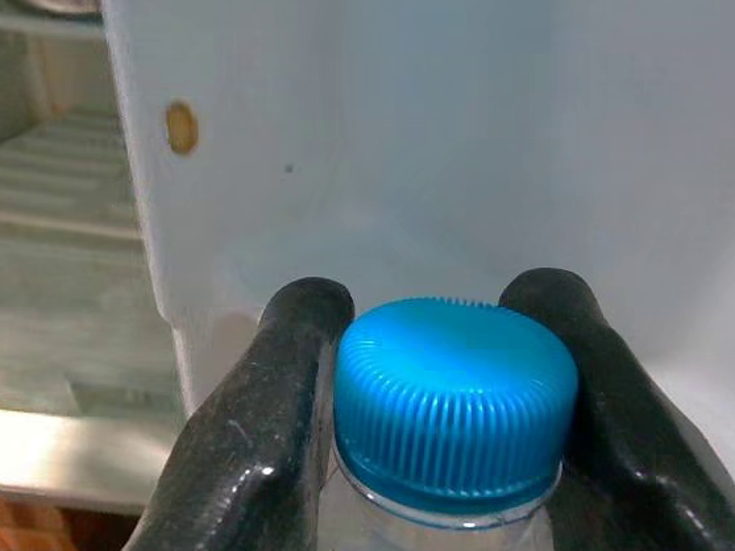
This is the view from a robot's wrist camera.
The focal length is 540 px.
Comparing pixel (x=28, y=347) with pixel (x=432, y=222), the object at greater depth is pixel (x=28, y=347).
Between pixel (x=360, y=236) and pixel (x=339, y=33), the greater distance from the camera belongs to pixel (x=360, y=236).
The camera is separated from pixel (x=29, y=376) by five hundred fifty-two millimetres.
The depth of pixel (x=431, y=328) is seventy millimetres.
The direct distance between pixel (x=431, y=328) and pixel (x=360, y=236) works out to one hundred twenty-seven millimetres.
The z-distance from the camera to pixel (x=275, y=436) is fifty-eight millimetres.
